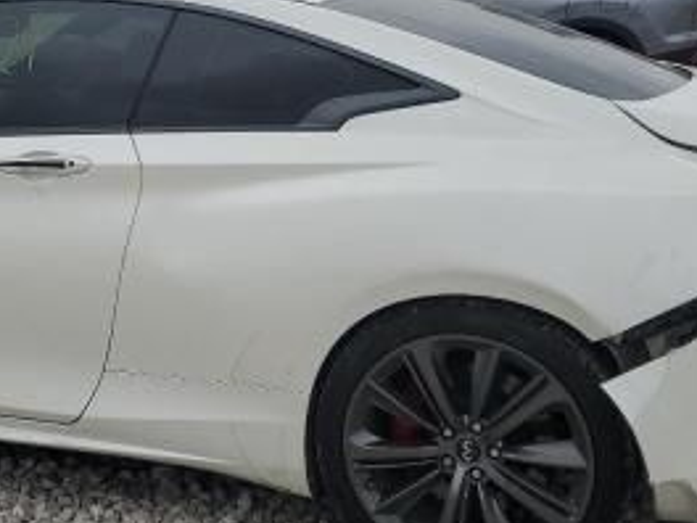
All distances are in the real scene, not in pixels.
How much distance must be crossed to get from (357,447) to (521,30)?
1.25 m

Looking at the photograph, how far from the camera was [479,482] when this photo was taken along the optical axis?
9.72 ft

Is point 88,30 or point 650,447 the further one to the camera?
point 88,30

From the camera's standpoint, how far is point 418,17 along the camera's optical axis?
337 centimetres

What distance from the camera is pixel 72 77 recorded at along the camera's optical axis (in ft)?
10.8

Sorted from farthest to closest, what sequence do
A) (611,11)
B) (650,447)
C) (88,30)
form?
(611,11)
(88,30)
(650,447)

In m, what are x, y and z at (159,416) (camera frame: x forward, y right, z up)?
(3.14, -0.47, -0.38)

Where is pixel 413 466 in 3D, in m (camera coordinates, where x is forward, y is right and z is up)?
(3.02, 0.15, -0.48)

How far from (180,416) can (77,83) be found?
0.90 m

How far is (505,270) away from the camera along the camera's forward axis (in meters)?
2.80

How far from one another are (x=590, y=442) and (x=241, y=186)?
972 mm

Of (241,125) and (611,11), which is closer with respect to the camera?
(241,125)

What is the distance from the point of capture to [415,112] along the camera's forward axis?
301 cm

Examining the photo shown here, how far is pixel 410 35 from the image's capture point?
3.17 meters

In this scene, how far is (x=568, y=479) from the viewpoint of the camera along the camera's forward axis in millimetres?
2894

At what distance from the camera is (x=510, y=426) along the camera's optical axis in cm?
289

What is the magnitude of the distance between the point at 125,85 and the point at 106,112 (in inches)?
3.3

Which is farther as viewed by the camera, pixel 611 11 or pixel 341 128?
pixel 611 11

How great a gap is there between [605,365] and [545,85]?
0.69m

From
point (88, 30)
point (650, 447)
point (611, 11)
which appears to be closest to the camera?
point (650, 447)

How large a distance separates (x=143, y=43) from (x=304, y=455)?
112cm

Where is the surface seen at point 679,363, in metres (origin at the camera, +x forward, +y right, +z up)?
(2.73, 0.67, -0.21)

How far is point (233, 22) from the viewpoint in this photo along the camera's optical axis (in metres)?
3.22
